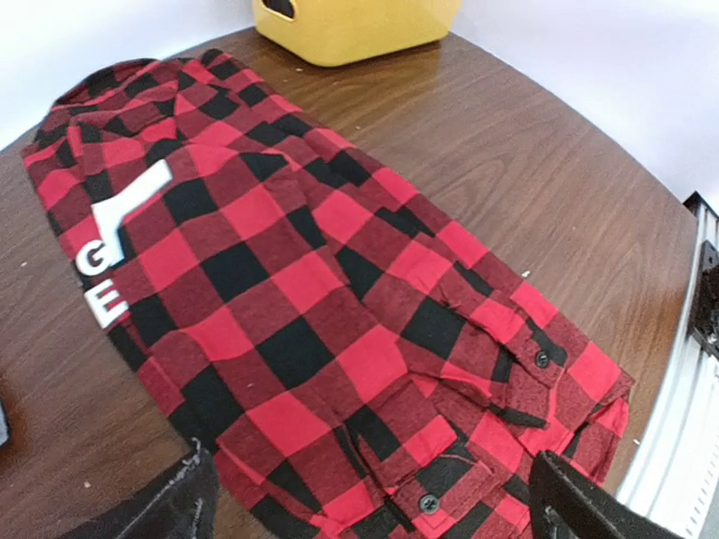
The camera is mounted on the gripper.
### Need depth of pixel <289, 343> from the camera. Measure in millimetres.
Roughly 240 millimetres.

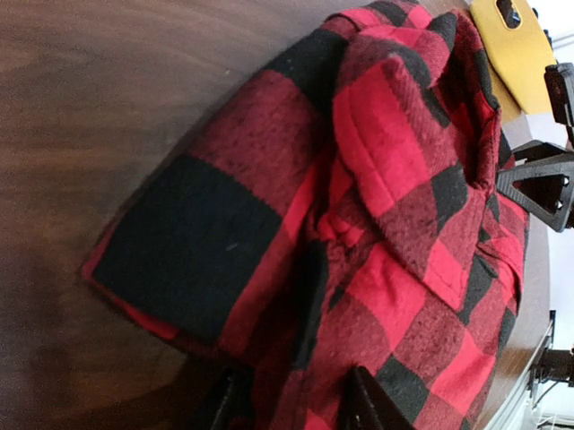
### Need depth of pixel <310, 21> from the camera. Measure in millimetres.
Roughly 140 millimetres.

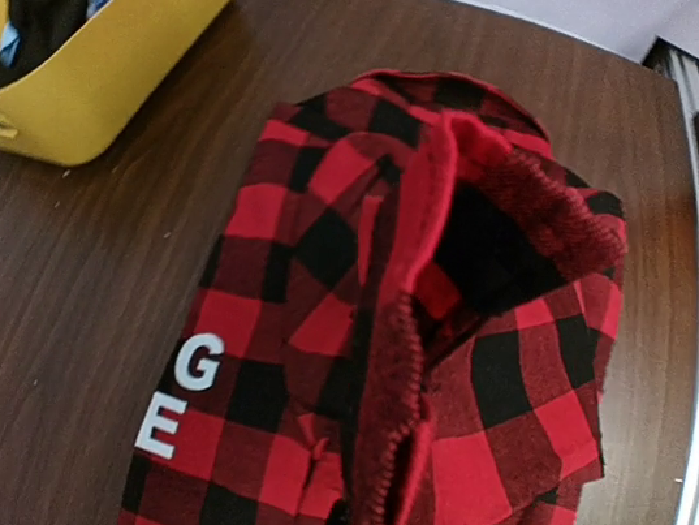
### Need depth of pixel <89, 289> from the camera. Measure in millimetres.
Roughly 282 millimetres.

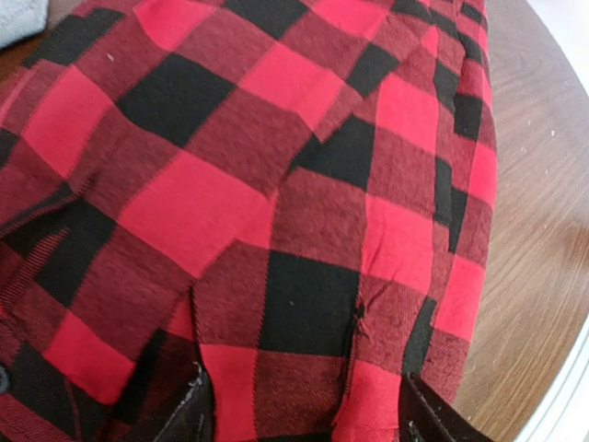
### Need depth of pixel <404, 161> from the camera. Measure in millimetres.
Roughly 147 millimetres.

